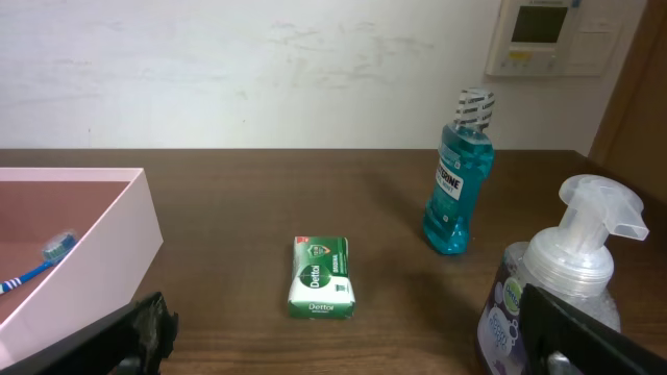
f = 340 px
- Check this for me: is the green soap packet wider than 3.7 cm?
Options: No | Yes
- Yes
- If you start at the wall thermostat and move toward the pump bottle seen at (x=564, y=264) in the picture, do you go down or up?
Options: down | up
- down
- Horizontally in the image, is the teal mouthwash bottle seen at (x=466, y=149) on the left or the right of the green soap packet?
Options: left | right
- right
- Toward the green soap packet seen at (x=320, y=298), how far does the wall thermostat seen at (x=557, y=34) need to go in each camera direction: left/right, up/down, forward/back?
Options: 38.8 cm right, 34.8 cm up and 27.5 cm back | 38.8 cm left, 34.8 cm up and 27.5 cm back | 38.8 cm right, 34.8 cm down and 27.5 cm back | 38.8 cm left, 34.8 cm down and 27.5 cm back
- 38.8 cm left, 34.8 cm down and 27.5 cm back
